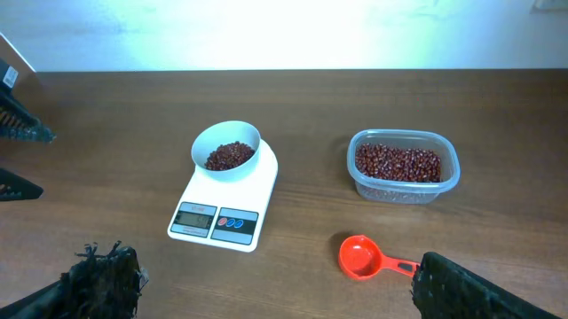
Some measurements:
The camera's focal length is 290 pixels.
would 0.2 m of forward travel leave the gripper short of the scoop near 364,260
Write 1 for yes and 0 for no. 1
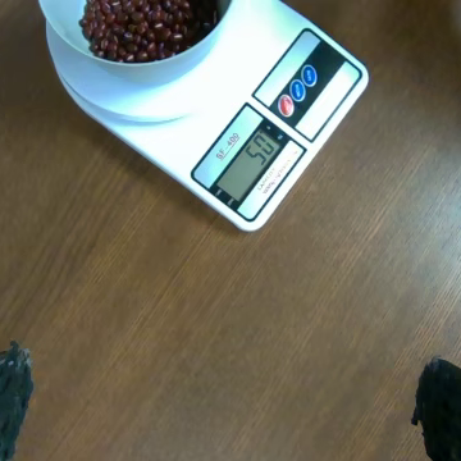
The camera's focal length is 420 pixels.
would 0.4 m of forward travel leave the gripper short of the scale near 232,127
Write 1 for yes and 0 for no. 0
